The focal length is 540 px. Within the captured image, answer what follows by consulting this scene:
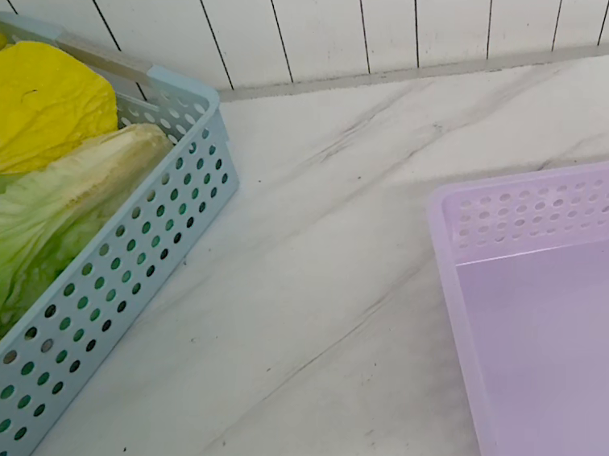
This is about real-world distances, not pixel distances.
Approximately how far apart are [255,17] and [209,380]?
309 mm

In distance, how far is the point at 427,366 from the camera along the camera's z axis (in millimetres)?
377

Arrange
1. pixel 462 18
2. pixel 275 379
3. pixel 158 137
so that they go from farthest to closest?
pixel 462 18
pixel 158 137
pixel 275 379

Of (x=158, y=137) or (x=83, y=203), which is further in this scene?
(x=158, y=137)

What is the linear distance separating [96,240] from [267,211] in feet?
0.438

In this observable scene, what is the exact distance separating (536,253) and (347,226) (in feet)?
0.513

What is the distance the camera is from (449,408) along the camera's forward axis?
14.04 inches

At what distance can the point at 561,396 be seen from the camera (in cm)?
34.1

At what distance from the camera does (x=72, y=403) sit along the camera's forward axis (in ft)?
1.370

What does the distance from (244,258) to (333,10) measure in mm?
238

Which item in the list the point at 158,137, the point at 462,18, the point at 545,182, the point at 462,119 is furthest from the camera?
the point at 462,18

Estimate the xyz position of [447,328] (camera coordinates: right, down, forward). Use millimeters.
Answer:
(105, 70, 389)

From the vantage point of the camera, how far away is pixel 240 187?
501 mm

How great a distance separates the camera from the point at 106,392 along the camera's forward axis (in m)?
0.417

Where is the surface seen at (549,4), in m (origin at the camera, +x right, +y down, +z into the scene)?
(0.250, -0.220, 0.533)

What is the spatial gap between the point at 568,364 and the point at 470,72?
302mm

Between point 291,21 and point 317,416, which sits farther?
point 291,21

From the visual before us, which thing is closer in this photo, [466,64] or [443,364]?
[443,364]

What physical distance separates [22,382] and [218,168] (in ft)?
0.600

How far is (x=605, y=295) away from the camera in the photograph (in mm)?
375

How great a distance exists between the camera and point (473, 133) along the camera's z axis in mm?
490

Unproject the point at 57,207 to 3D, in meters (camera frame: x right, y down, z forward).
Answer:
(-0.140, -0.009, 0.402)

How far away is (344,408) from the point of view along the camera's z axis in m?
0.374
